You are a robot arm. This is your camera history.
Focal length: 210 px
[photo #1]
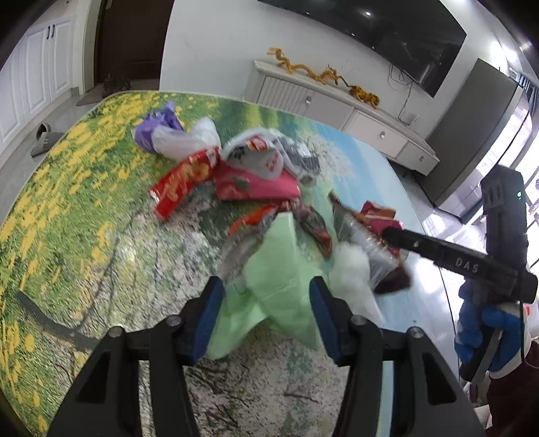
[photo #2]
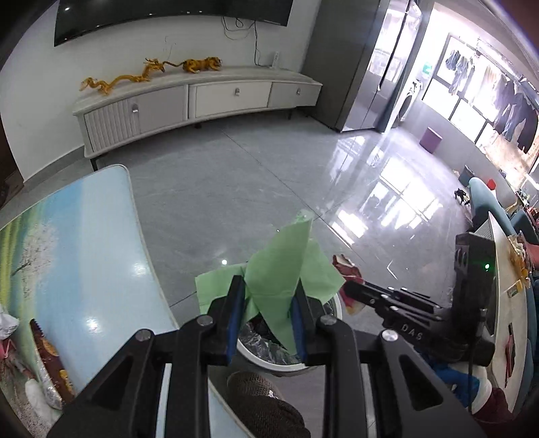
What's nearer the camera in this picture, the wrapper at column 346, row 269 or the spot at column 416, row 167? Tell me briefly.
The wrapper at column 346, row 269, by the look of it.

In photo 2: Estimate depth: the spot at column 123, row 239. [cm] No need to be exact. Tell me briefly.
Depth: 20 cm.

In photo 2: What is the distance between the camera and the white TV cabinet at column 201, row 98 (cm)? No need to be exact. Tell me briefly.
98 cm from the camera.

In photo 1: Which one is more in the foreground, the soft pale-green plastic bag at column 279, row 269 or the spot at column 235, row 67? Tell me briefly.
The soft pale-green plastic bag at column 279, row 269, I think.

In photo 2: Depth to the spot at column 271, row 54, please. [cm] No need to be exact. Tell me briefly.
About 123 cm from the camera.

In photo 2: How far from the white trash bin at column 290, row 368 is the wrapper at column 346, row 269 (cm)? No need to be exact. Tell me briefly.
Around 24 cm, point to point.

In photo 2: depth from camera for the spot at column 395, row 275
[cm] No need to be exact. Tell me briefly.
It's about 83 cm away.

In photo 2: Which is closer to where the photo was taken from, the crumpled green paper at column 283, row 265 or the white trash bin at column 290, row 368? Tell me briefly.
The crumpled green paper is closer.

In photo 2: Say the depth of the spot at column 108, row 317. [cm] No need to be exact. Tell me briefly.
Somewhere near 15 cm.

